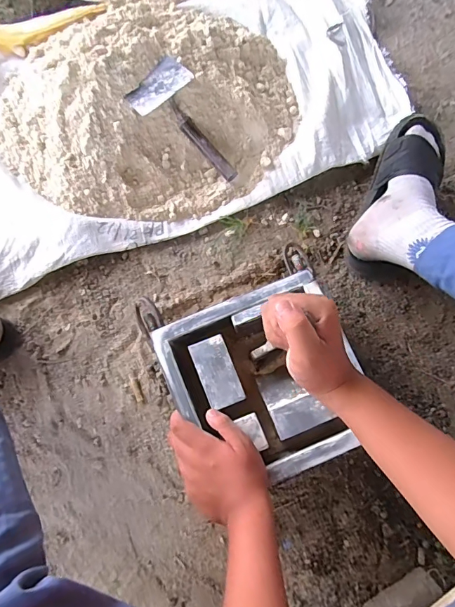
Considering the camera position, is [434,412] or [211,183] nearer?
[434,412]

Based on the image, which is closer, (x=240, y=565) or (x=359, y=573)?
(x=240, y=565)

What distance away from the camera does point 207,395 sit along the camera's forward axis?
21.98 inches

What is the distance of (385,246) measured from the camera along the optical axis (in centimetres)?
63.5

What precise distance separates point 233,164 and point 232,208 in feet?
0.263

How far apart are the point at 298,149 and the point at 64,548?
2.459ft

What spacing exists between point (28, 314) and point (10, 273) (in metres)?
0.075

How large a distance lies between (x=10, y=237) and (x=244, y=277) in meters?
0.404

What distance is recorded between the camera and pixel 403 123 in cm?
70.9

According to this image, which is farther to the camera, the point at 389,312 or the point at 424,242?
the point at 389,312

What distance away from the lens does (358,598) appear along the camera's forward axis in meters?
0.599

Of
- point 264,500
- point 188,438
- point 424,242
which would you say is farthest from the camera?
point 424,242

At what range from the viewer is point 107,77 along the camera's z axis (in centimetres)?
68.2

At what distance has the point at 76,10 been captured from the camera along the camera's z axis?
32.62 inches

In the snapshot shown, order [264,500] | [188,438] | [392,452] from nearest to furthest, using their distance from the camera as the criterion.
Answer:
[392,452] → [264,500] → [188,438]

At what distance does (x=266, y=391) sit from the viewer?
0.594 meters

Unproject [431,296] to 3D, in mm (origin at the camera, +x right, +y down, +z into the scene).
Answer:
(346, -13, 709)

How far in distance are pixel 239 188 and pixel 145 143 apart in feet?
0.593

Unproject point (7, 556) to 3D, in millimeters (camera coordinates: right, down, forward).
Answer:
(-204, 234, 387)

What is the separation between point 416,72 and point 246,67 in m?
0.331

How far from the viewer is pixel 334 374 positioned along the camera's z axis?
384mm

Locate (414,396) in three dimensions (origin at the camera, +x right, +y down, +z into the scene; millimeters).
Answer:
(301, 150, 672)

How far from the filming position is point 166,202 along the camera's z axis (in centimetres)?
73.6
